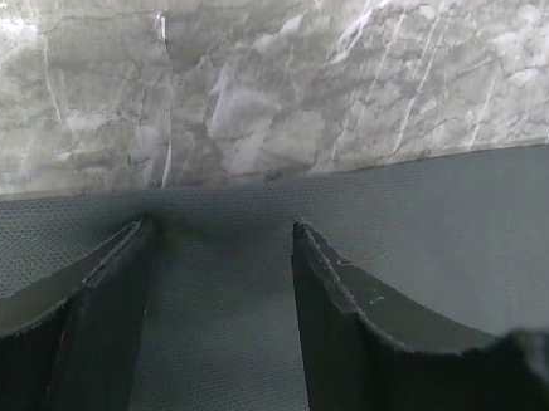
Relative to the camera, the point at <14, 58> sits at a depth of 12 cm.
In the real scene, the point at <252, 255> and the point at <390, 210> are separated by 6 cm, point to point.
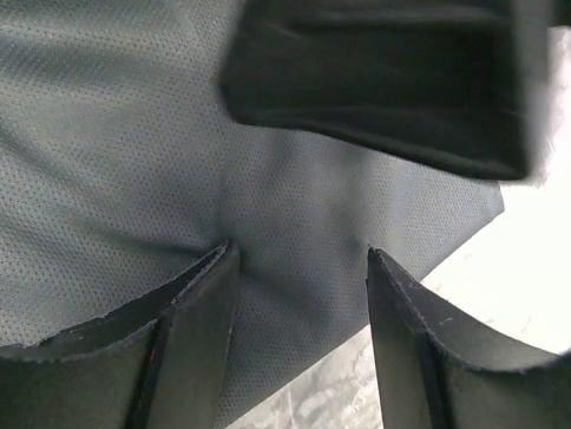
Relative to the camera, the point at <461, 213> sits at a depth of 20 cm.
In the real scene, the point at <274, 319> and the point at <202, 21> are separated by 10 cm, point to point.
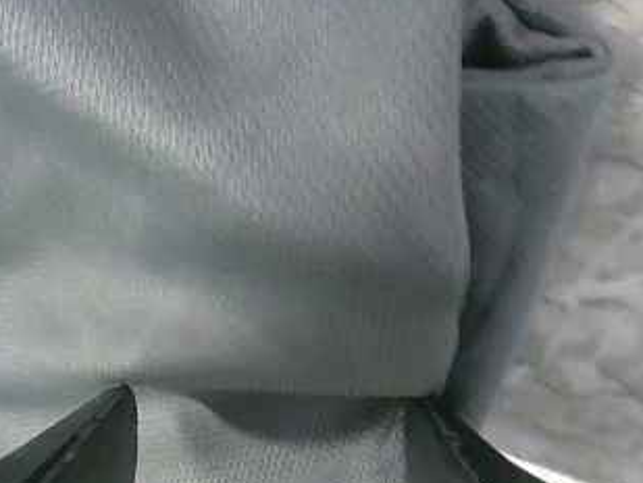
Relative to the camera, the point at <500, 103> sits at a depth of 11 cm.
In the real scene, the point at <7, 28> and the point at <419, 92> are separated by 6 cm, point to point.
